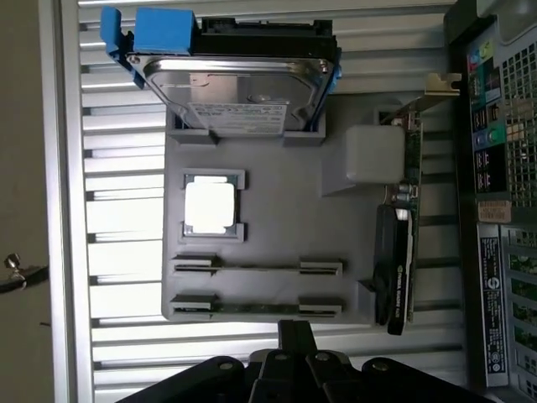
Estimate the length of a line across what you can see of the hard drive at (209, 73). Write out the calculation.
Physical size ≈ 10.9 cm
Opposite edges: (125, 67), (334, 83)
Size in pixels = sqrt((334 - 125)^2 + (83 - 67)^2) = 210 px
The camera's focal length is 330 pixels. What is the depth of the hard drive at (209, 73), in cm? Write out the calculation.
Depth = focal length * physical size / size in pixels = 330 * 10.9 / 210 = 17.1 cm
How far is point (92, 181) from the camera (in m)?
0.312
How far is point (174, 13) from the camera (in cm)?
14.8
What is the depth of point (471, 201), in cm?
29.1
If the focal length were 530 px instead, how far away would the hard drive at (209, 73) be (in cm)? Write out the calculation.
Depth = focal length * physical size / size in pixels = 530 * 10.9 / 210 = 27.5 cm
